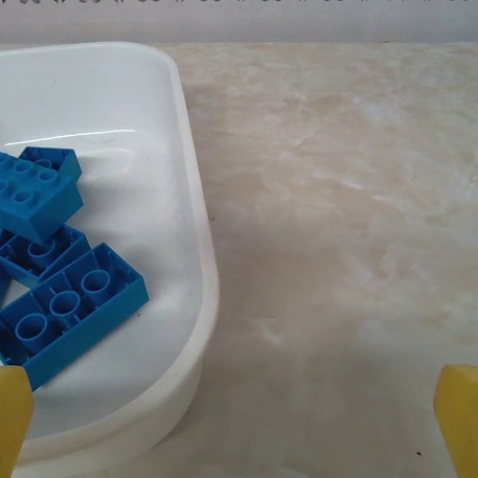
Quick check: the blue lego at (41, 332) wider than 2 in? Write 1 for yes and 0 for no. 0
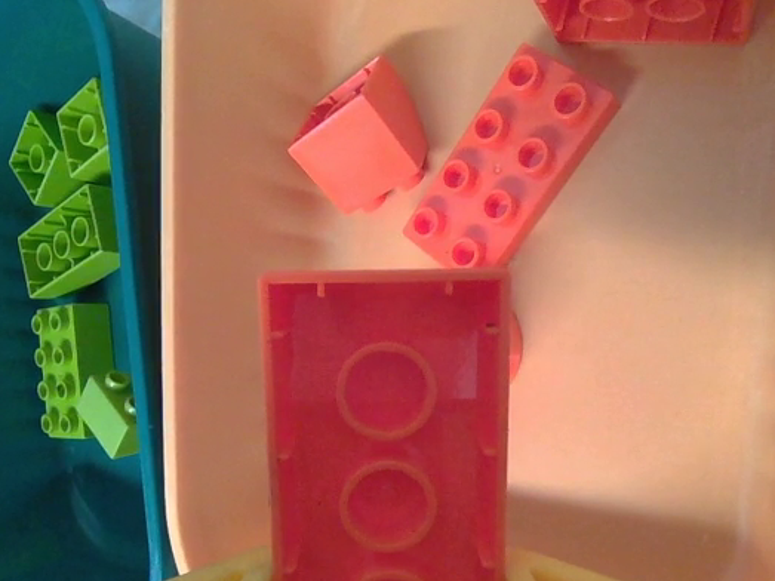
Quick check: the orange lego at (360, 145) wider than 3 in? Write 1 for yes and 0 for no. 0
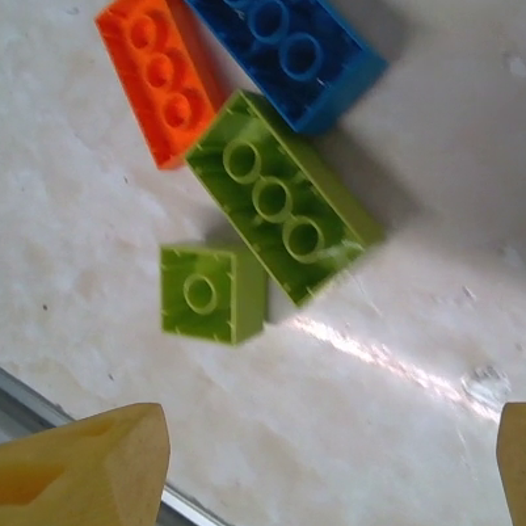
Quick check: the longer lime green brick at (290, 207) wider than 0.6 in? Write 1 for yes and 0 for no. 1
